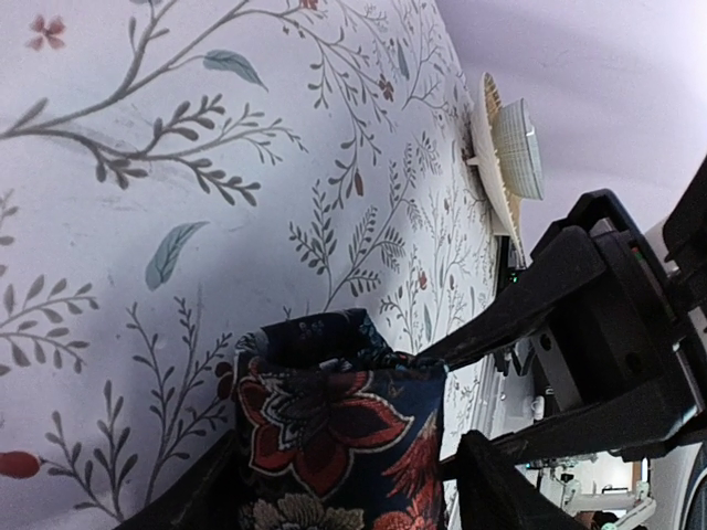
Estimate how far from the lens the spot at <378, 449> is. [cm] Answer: It's 7.2 cm away.
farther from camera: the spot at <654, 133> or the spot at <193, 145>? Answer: The spot at <654, 133>, by depth.
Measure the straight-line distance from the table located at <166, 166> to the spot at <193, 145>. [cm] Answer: It's about 1.1 cm.
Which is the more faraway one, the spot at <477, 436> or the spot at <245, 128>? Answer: The spot at <245, 128>, by depth.
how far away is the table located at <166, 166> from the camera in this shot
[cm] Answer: Estimated at 8.6 cm.
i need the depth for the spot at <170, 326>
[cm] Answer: The depth is 8.4 cm.
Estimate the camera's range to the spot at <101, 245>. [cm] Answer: The camera is 7.1 cm from the spot at <101, 245>.
